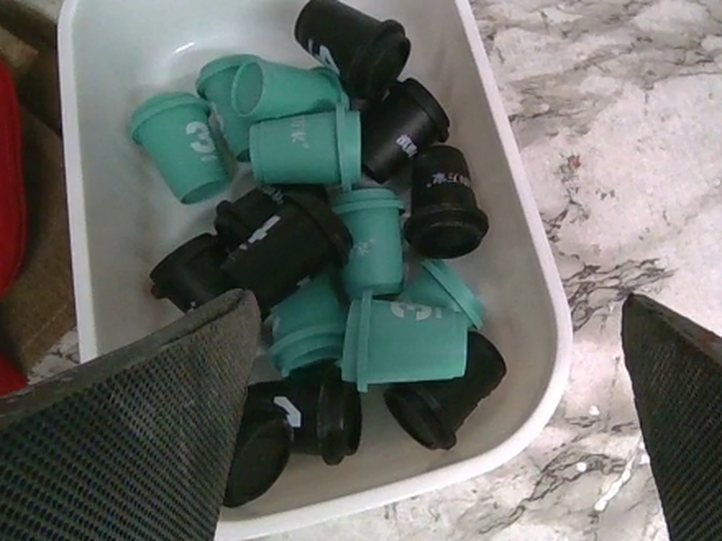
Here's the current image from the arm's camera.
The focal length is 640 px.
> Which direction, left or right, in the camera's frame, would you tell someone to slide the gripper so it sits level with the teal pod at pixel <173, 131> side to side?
left
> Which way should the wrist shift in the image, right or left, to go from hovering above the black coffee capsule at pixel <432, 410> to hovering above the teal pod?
left
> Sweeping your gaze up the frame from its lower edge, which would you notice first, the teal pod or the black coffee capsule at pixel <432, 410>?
the black coffee capsule
